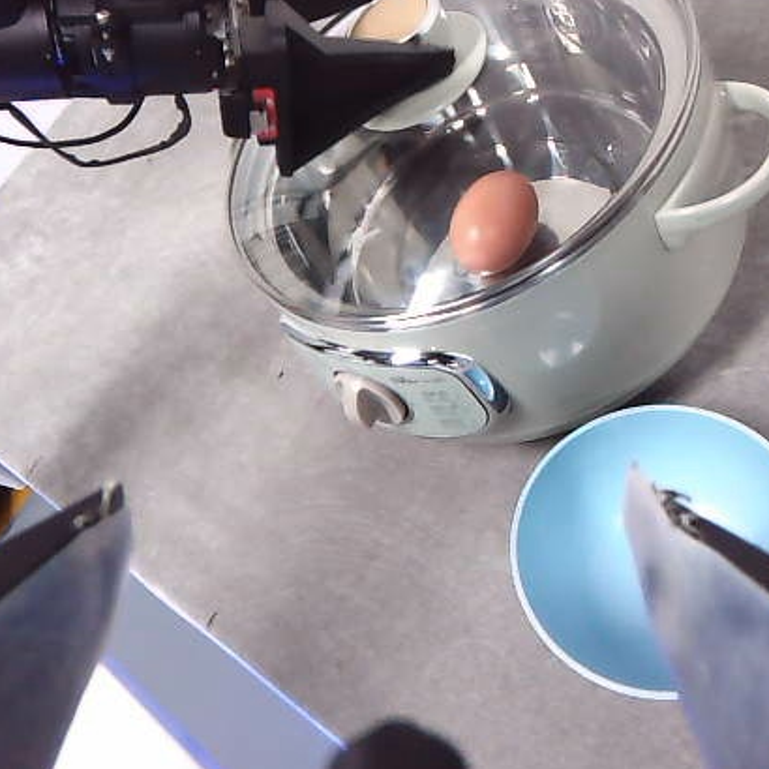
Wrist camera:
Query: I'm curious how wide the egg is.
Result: 41 mm, roughly.
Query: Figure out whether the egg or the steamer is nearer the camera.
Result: That would be the steamer.
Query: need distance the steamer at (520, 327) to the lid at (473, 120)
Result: The distance is about 175 mm.
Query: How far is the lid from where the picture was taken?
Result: I'd say 469 mm.
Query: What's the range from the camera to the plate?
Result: The plate sits about 381 mm away.
